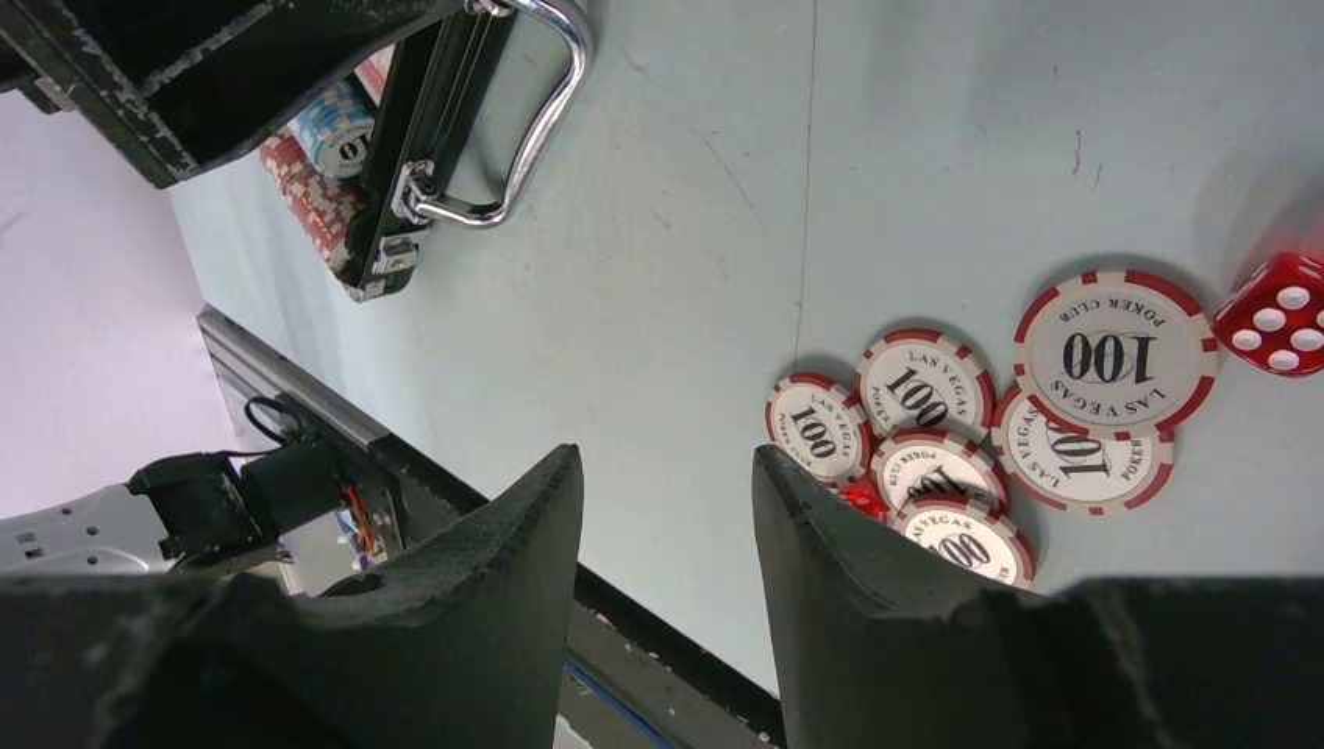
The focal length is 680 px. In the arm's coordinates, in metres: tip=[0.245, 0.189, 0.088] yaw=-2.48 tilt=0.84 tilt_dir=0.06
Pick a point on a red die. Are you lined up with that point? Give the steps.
Red die: pixel (1271, 315)
Going straight down, the gripper lands at: (847, 347)
Error right in the picture ≈ 0.091 m
Error up in the picture ≈ 0.037 m
Picture right, in the arm's axes = (cos(yaw), sin(yaw)) = (cos(-2.48), sin(-2.48)) = (-0.789, -0.614)
Picture up, in the arm's axes = (-sin(yaw), cos(yaw)) = (0.614, -0.789)
Move = error right × picture right + error up × picture up = 0.091 × (-0.789, -0.614) + 0.037 × (0.614, -0.789) = (-0.049, -0.085) m
Target = tip + move = (0.245, 0.189) + (-0.049, -0.085) = (0.196, 0.104) m
Distance to move = √((-0.049)² + (-0.085)²) = 0.098 m
Lined up (within 0.02 m)? 0.098 ≥ 0.02, so no
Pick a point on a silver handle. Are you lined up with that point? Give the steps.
Silver handle: pixel (494, 217)
Going straight down, the gripper lands at: (847, 347)
Error right in the picture ≈ -0.157 m
Error up in the picture ≈ 0.020 m
Picture right, in the arm's axes = (cos(yaw), sin(yaw)) = (cos(-2.48), sin(-2.48)) = (-0.789, -0.614)
Picture up, in the arm's axes = (-sin(yaw), cos(yaw)) = (0.614, -0.789)
Move = error right × picture right + error up × picture up = -0.157 × (-0.789, -0.614) + 0.020 × (0.614, -0.789) = (0.136, 0.081) m
Target = tip + move = (0.245, 0.189) + (0.136, 0.081) = (0.381, 0.270) m
Distance to move = √(0.136² + 0.081²) = 0.158 m
Lined up (within 0.02 m)? 0.158 ≥ 0.02, so no
